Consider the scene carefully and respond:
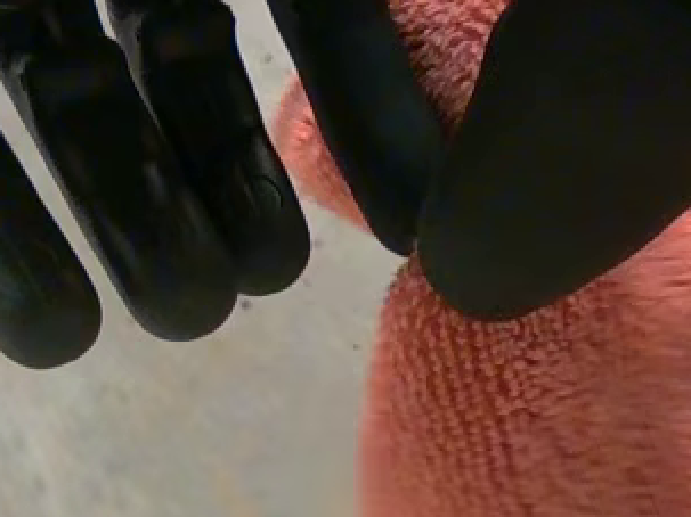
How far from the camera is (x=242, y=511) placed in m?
0.574

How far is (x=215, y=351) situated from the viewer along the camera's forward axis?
0.616m

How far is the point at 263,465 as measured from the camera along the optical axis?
1.909 feet

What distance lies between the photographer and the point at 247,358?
61.0 centimetres

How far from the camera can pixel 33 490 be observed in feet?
2.005

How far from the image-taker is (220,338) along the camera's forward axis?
61.7 centimetres

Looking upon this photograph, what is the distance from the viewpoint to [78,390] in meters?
0.630
